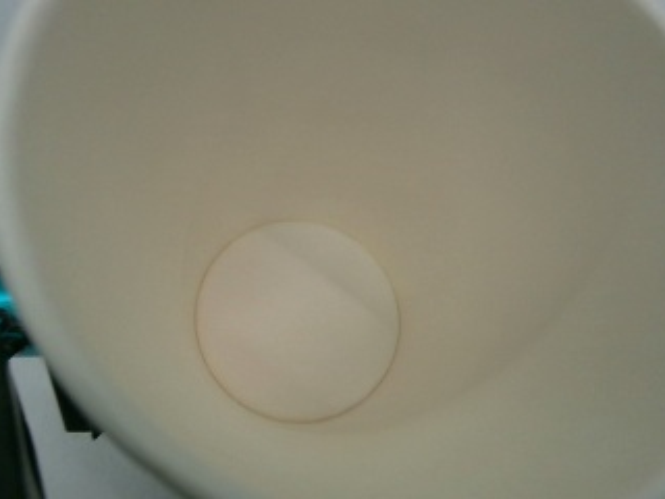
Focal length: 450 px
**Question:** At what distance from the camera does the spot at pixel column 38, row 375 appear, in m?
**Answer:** 0.130 m

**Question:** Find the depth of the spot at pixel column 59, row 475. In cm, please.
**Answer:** 11.3 cm

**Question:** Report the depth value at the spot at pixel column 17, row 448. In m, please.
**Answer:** 0.046 m

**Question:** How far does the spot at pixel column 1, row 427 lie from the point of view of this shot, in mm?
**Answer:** 48 mm

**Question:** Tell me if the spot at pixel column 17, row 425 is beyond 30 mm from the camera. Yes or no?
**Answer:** yes

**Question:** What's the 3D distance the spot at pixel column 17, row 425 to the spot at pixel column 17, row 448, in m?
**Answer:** 0.004 m

